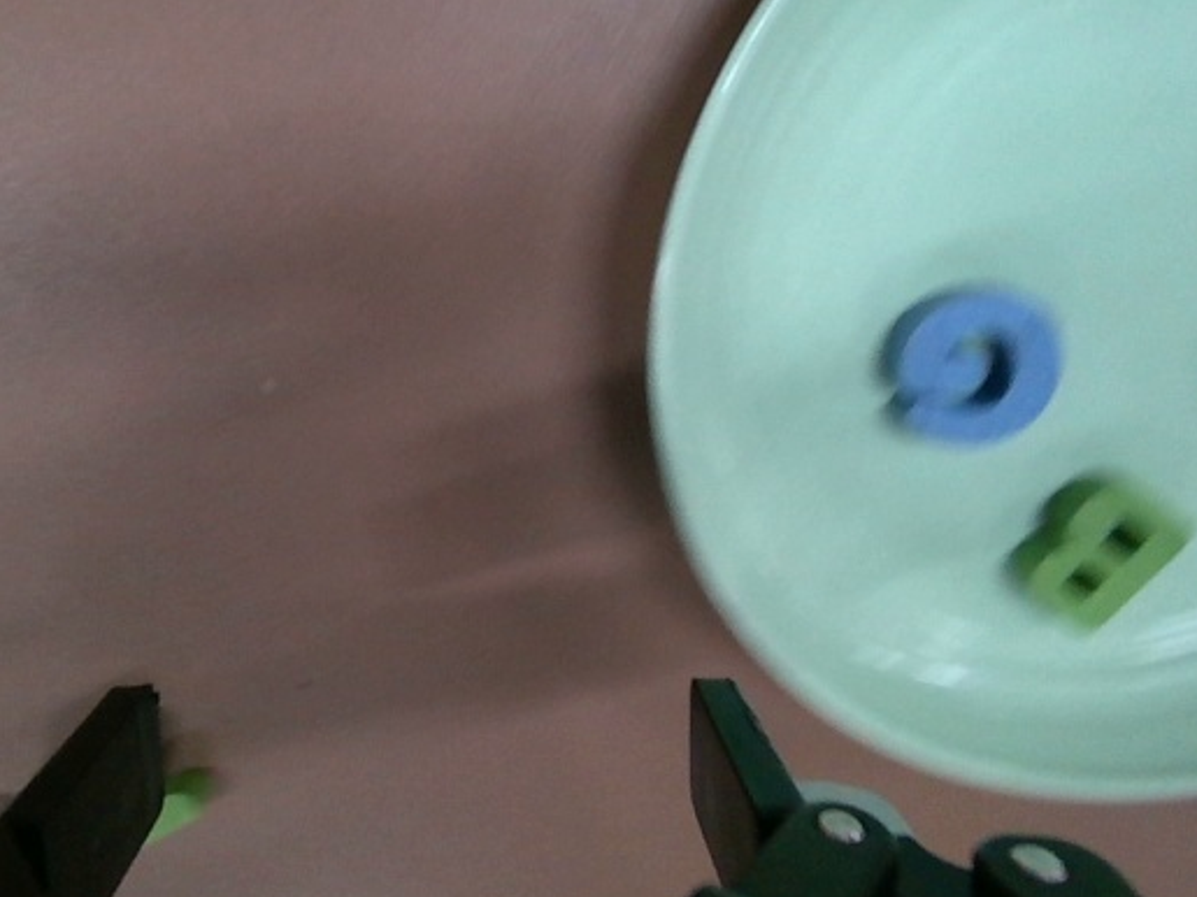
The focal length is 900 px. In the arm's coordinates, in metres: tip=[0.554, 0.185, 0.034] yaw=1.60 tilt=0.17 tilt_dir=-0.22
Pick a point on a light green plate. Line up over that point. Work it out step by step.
Light green plate: at (972, 89)
Where the gripper would land: (440, 592)
Gap right in the picture ≈ 0.101 m
Gap up in the picture ≈ 0.106 m
Picture right, in the arm's axes = (cos(yaw), sin(yaw)) = (cos(1.60), sin(1.60)) = (-0.029, 1.000)
Picture up, in the arm's axes = (-sin(yaw), cos(yaw)) = (-1.000, -0.029)
Move = gap right × picture right + gap up × picture up = 0.101 × (-0.029, 1.000) + 0.106 × (-1.000, -0.029) = (-0.109, 0.098) m
Goal = tip + move = (0.554, 0.185) + (-0.109, 0.098) = (0.445, 0.283) m
Length of the move = √((-0.109)² + 0.098²) = 0.147 m
Lined up already (within 0.02 m)? 0.147 ≥ 0.02, so no
